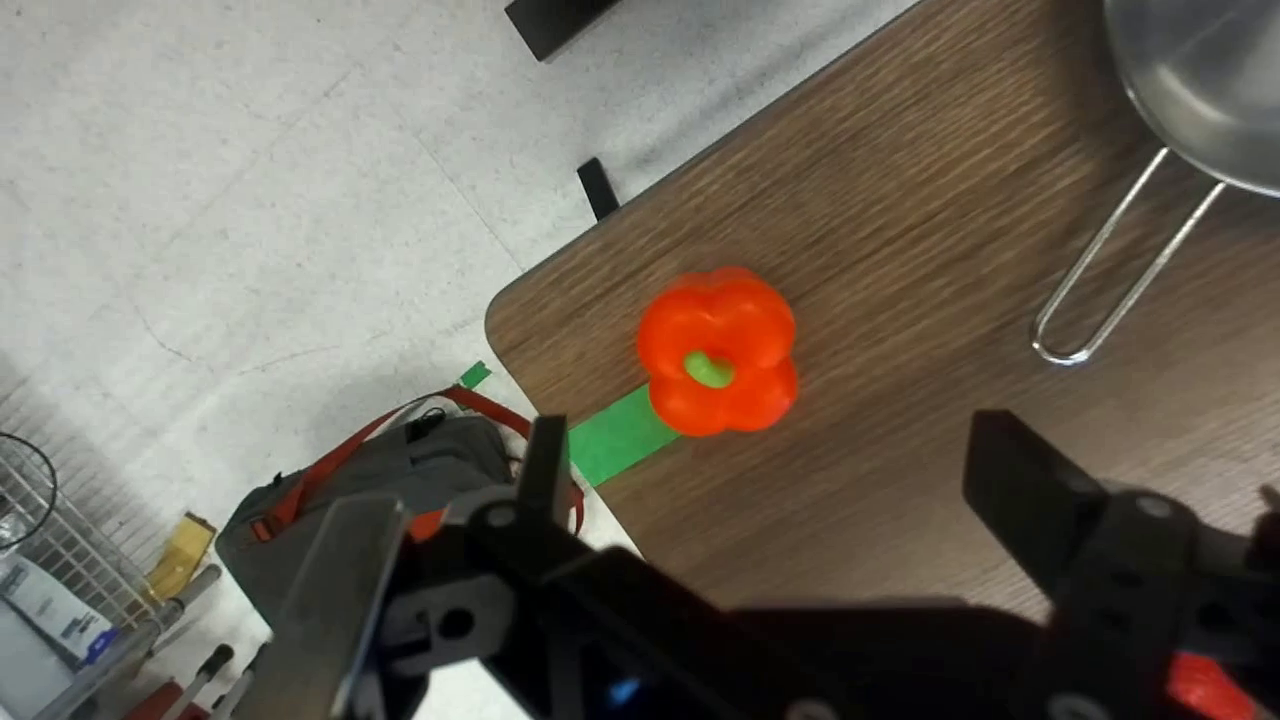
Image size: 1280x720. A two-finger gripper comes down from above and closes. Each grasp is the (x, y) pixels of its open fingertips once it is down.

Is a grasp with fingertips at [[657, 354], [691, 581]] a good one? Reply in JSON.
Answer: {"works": false, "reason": "finger_hits_object"}

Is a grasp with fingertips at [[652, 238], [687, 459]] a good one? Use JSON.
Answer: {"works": true}

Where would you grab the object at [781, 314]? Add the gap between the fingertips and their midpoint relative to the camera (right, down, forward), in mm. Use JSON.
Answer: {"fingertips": [[610, 359], [825, 335]], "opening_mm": 67, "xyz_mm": [24, -4, 228]}

